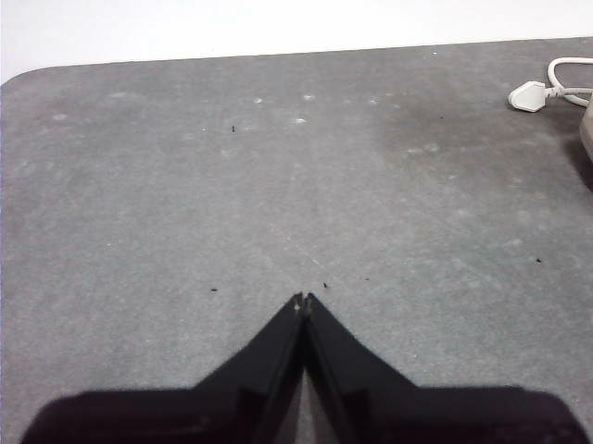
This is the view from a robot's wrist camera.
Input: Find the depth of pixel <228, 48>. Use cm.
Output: approx. 68.2 centimetres
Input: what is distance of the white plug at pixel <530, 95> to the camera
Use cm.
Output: approx. 48.3 centimetres
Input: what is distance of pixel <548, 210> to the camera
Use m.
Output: approx. 0.331 metres
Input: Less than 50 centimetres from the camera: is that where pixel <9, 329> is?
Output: yes
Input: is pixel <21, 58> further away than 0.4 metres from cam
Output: yes
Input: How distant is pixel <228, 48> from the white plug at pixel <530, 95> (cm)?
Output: approx. 45.0 centimetres
